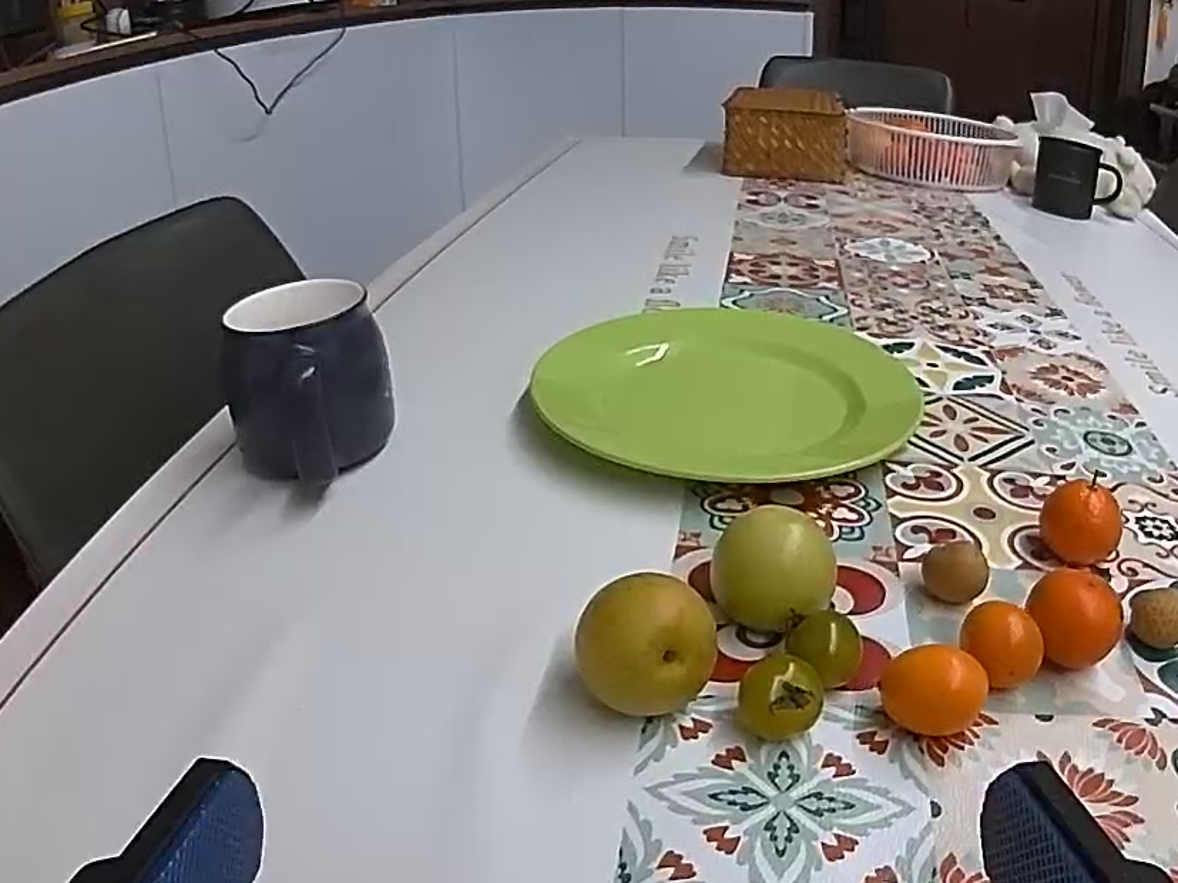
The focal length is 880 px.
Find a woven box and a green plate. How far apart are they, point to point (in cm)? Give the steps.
Woven box: at (785, 133), depth: about 101.0 cm
Green plate: at (714, 396), depth: about 50.1 cm
Gap in the image plane: about 44.1 cm
Depth gap = 101.0 - 50.1 = 50.9 cm
Total distance = sqrt(gap in the image plane^2 + depth gap^2) = sqrt(44.1^2 + 50.9^2) = 67.3 cm
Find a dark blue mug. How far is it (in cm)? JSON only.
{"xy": [302, 358], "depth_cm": 39.7}
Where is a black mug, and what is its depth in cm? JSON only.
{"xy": [1070, 171], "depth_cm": 93.9}
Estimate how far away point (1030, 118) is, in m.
2.221
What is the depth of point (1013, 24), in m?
2.077
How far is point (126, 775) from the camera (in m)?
0.273
